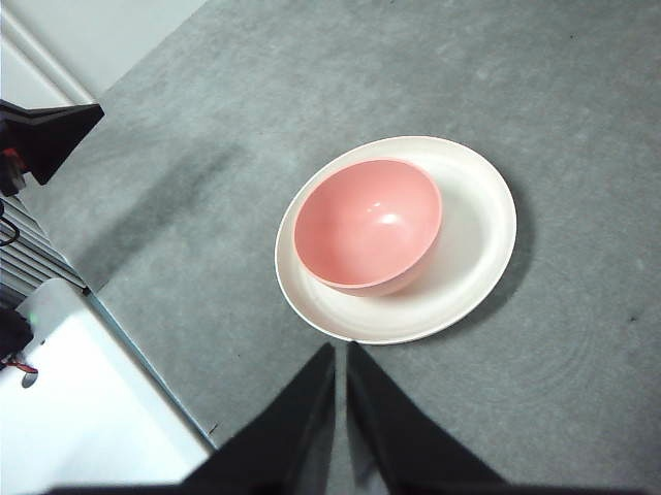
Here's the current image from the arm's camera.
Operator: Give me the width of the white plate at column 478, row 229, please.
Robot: 8.0 in.
